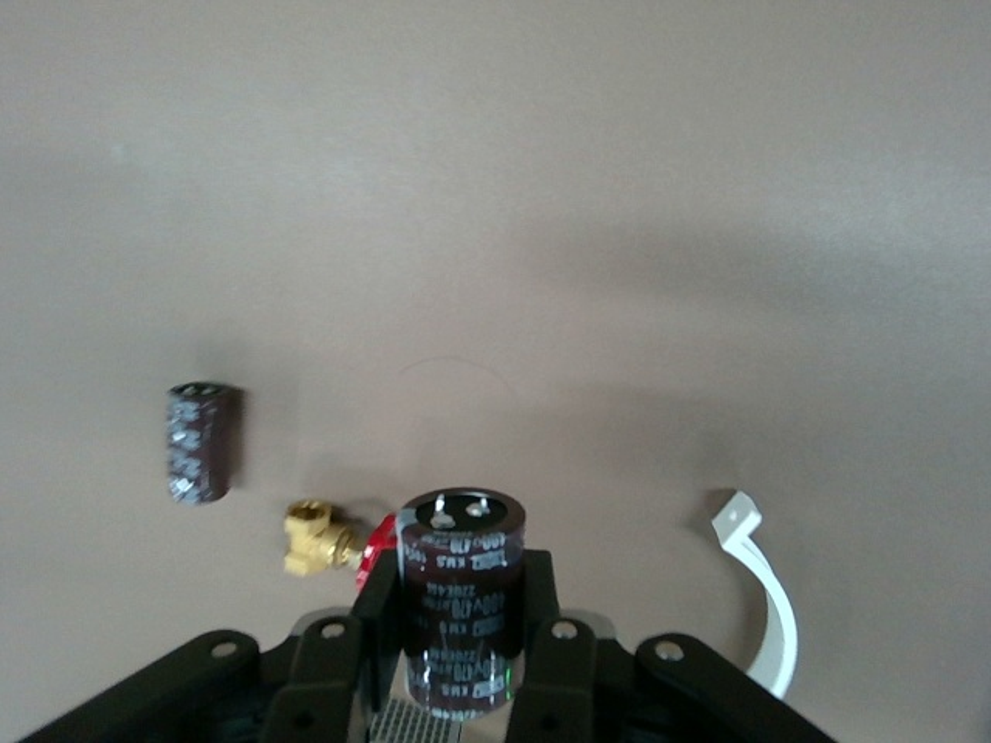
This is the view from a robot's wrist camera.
Q: Width across the electrolytic capacitor near (205, 409), please.
Options: 7.8 cm | 3.7 cm | 1.8 cm | 0.9 cm
A: 3.7 cm
Q: How big is the electrolytic capacitor near (205, 409) along its longest side?
Options: 9.5 cm | 4.5 cm | 6.5 cm
A: 6.5 cm
Q: How far back from the lens is the electrolytic capacitor near (205, 409)?
Options: 62.3 cm | 124.3 cm | 15.7 cm | 31.2 cm
A: 31.2 cm
